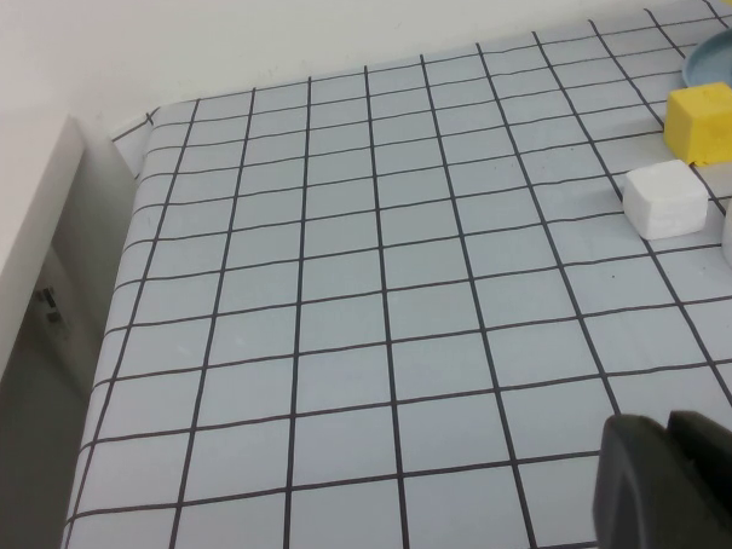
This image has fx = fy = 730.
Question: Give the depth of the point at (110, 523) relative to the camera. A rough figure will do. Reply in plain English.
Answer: 32 cm, roughly.

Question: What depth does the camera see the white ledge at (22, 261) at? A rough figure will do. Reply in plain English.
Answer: Its depth is about 49 cm.

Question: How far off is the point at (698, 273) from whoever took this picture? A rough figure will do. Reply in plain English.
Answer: The point at (698, 273) sits about 38 cm away.

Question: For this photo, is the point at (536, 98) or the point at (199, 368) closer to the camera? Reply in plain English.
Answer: That's the point at (199, 368).

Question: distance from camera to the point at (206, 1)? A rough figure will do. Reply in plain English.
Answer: 60 cm, roughly.

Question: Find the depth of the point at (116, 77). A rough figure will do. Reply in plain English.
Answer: About 63 cm.

